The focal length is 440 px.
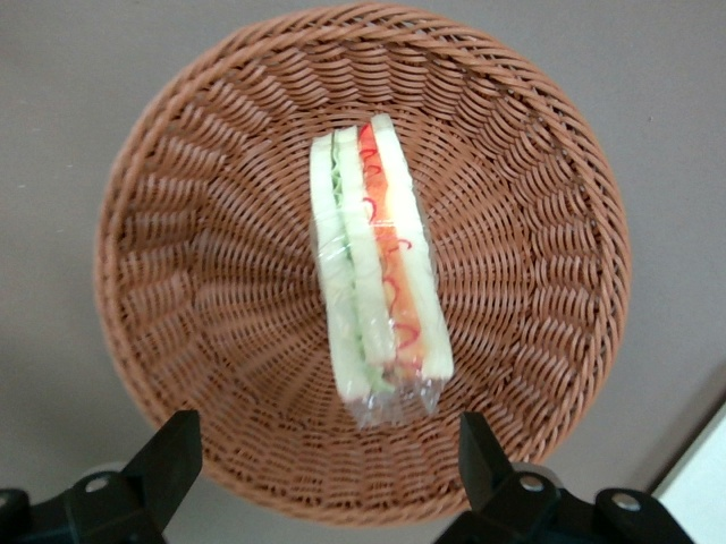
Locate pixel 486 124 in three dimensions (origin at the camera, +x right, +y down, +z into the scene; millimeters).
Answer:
(66, -85, 243)

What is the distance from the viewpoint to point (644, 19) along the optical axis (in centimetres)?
25.7

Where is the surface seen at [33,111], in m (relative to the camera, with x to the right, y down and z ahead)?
(-0.210, -0.105, 0.276)

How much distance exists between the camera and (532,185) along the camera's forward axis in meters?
0.25

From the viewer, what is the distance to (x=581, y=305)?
247mm

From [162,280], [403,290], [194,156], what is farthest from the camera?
[162,280]

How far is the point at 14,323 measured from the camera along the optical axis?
30.5 centimetres

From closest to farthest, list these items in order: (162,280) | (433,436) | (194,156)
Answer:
1. (194,156)
2. (162,280)
3. (433,436)

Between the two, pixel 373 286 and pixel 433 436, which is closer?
pixel 373 286

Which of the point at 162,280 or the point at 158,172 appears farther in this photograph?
the point at 162,280

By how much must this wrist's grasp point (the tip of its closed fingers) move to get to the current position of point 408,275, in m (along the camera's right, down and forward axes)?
(0.030, -0.053, 0.018)

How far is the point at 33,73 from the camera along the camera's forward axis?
0.27 meters

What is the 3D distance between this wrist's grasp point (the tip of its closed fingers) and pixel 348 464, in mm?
143

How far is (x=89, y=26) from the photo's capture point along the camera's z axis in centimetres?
26.6

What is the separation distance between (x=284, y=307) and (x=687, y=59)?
0.940 feet

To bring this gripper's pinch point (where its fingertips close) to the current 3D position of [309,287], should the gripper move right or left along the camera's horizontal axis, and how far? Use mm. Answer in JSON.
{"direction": "left", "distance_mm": 24}

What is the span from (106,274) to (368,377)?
16.8 cm

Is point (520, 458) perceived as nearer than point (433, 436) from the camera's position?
Yes

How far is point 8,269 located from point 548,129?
35.1 centimetres

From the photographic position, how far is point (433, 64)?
8.70 inches

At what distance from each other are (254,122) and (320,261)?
4.36 inches

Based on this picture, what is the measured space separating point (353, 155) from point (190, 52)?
13.9 centimetres

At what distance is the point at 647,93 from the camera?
265 mm

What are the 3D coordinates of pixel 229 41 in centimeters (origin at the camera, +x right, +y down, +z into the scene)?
(-6.6, -11.5, 21.3)

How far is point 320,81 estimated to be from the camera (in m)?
0.24

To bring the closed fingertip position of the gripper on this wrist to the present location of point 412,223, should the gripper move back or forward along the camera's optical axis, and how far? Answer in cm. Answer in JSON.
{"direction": "forward", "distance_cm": 2.9}

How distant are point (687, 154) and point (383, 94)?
0.19 m
